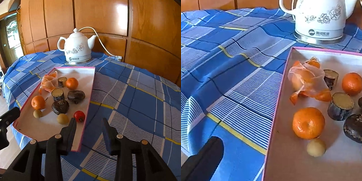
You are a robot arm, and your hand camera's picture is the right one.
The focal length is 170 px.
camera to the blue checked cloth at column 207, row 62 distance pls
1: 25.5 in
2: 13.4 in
2

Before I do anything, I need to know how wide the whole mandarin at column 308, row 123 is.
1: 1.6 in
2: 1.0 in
1

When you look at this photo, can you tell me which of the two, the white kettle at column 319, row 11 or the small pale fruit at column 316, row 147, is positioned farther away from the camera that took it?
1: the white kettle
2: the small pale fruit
1

